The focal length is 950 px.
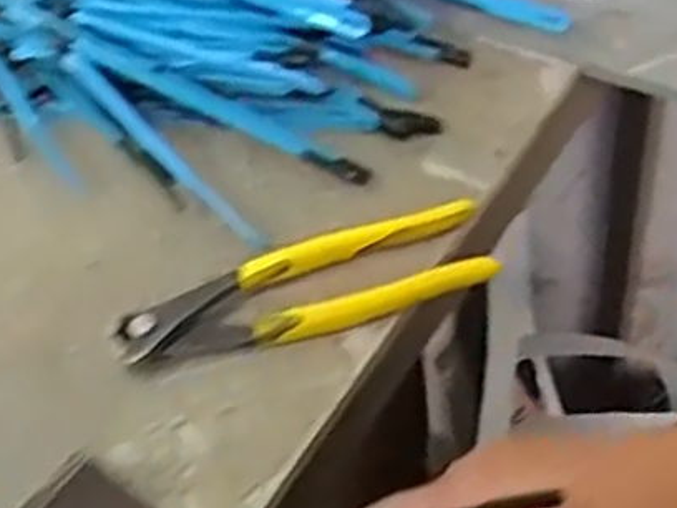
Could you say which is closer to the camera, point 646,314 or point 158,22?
point 158,22

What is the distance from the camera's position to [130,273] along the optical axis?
0.454m

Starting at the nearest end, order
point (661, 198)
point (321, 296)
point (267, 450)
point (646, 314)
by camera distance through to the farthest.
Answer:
point (267, 450), point (321, 296), point (661, 198), point (646, 314)

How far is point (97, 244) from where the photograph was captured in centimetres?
47.0

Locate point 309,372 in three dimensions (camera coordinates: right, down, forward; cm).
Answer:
(-1.2, 4.9, 39.9)

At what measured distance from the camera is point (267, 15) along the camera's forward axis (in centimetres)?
47.7

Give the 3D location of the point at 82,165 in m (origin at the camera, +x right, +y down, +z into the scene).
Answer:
(-0.131, -0.046, 0.497)

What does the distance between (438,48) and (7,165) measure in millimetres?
233

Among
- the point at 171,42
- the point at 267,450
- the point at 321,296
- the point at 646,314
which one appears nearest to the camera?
the point at 267,450

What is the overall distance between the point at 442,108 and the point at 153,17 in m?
0.155

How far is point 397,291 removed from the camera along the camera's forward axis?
41.2 centimetres

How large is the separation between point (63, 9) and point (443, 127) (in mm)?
207

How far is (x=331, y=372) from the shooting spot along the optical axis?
0.398 meters

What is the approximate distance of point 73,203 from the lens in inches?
19.09

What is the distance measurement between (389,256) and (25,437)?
0.172 meters

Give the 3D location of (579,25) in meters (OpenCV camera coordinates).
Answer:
(0.129, -0.121, 0.492)

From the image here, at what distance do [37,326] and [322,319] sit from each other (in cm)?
13.6

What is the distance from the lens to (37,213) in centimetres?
48.6

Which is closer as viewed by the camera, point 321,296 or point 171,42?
point 321,296

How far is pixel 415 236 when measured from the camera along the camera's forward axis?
42.7 centimetres

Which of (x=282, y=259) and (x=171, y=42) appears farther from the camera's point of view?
(x=171, y=42)

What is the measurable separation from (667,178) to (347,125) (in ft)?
1.348

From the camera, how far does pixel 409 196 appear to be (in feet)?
1.489
